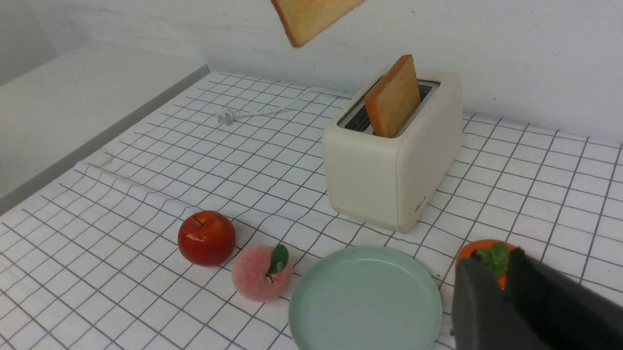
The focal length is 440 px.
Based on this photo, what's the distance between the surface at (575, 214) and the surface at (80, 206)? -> I'd say 865 millimeters.
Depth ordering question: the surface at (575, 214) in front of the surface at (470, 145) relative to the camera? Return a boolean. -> True
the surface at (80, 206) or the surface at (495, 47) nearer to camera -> The surface at (495, 47) is closer.
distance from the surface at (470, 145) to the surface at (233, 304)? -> I'd say 474 millimeters.
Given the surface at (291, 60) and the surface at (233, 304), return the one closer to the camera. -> The nearer one is the surface at (233, 304).
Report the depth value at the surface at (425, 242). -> I'd say 626 millimeters.
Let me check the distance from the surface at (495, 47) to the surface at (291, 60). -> Just about 472 millimeters.
